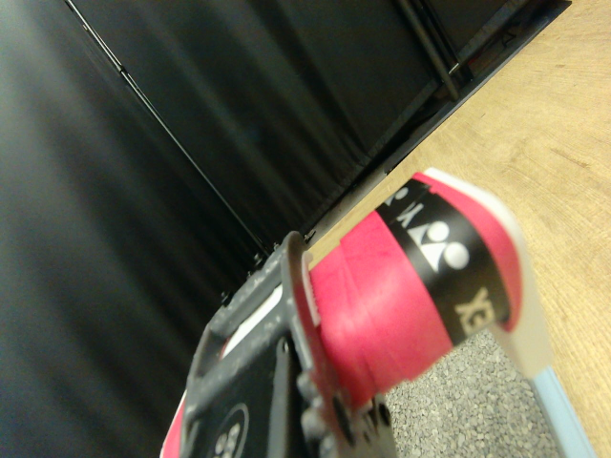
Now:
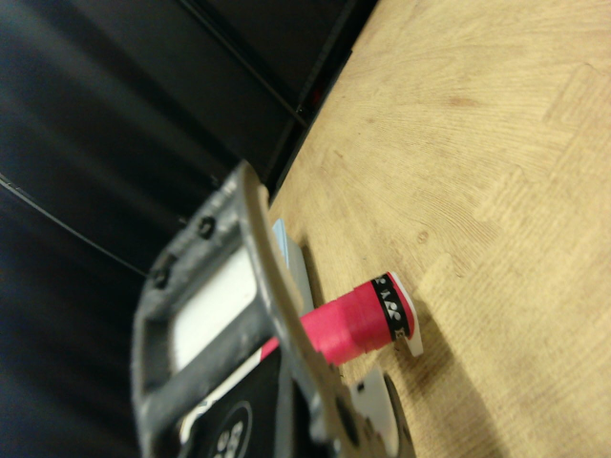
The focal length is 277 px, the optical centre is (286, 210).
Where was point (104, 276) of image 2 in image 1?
[163, 221]
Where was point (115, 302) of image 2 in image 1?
[168, 254]
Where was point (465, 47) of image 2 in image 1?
out of view
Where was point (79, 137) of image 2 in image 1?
[168, 49]
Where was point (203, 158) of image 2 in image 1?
[305, 110]
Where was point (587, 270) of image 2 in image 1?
out of view
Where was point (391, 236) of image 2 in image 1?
out of view
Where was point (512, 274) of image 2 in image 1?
out of view
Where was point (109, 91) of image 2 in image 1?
out of view
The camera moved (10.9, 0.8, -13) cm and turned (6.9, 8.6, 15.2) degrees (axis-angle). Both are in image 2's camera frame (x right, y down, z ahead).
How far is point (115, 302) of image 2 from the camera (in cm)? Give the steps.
Same point in image 1: (168, 254)
Lens distortion: small
Corrected for the turn = (168, 254) rotated by (-6.9, -8.6, -15.2) degrees = (133, 333)
Shift in y = 333 - 302 = 31 px
Pixels from centre = 333 - 210 = 123 px
Depth = (focal length · move down - pixels from centre · move ahead) / shift = (277 · 0.8 - 123 · (-13)) / 31 = (221.6 - (-1599)) / 31 = 1820.6 / 31 = 58.7 cm
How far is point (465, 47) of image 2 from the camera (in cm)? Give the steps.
Same point in image 1: out of view, so can't triangulate
Depth ≈ 23.1 cm
